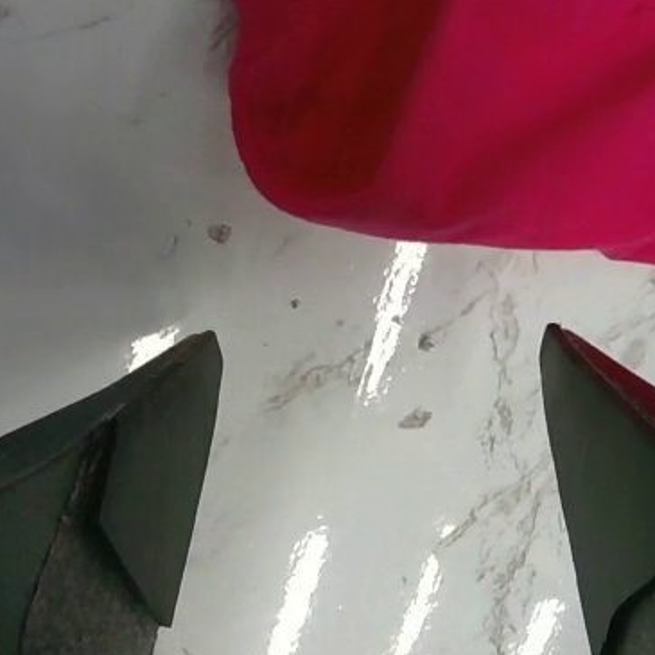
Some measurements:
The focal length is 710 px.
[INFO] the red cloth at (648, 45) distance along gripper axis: 8.1 cm
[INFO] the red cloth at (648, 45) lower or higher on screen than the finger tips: higher
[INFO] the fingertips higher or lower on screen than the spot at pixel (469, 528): higher
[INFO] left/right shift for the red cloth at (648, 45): 7.1 cm right
